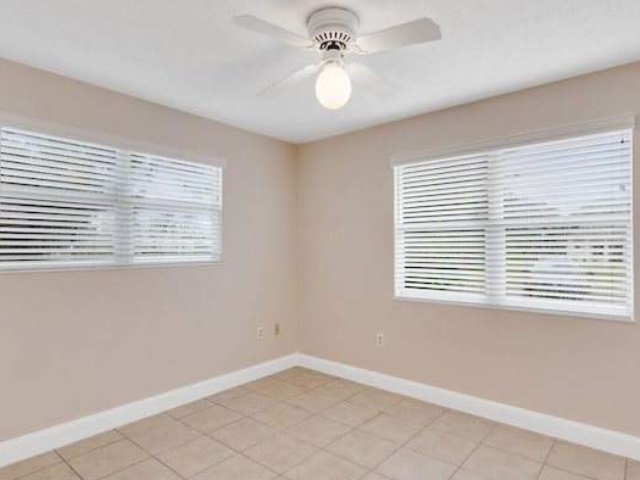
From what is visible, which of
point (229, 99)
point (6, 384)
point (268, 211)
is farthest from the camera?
point (268, 211)

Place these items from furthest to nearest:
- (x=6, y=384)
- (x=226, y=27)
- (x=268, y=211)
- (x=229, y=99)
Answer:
(x=268, y=211) → (x=229, y=99) → (x=6, y=384) → (x=226, y=27)

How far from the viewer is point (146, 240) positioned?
10.4ft

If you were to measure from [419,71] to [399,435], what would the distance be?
8.17ft

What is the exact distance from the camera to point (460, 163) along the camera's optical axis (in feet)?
10.9

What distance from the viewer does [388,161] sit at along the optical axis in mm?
3744

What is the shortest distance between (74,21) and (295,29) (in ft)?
3.71

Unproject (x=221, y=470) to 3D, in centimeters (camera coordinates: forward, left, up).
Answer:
(241, 59, -137)

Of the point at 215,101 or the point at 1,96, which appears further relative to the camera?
the point at 215,101

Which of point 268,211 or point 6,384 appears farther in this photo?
point 268,211

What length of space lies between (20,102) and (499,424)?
396 cm

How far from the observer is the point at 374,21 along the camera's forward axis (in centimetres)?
203

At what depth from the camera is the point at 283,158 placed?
14.3 feet

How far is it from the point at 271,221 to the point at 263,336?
47.1 inches

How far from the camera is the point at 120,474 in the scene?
92.5 inches

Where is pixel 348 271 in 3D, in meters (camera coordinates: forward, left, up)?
(4.07, -0.28, -0.31)

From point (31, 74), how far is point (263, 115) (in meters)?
1.66

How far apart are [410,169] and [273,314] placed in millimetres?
2021

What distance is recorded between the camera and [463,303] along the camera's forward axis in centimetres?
326

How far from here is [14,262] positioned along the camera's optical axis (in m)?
2.50

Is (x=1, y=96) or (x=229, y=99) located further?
(x=229, y=99)

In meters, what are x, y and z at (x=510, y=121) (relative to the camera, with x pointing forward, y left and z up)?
(3.03, -1.43, 0.90)

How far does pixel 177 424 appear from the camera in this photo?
9.88 ft
